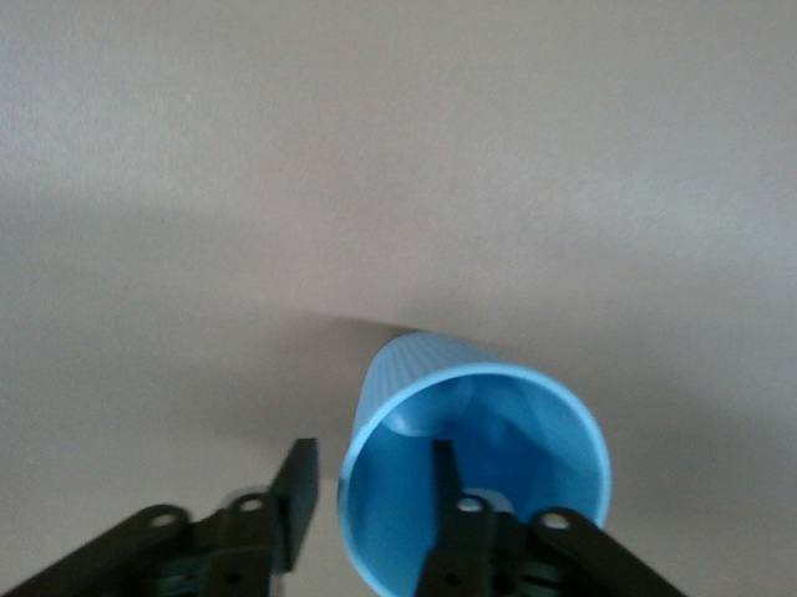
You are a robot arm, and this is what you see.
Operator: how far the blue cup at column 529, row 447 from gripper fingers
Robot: Around 6.0 cm.
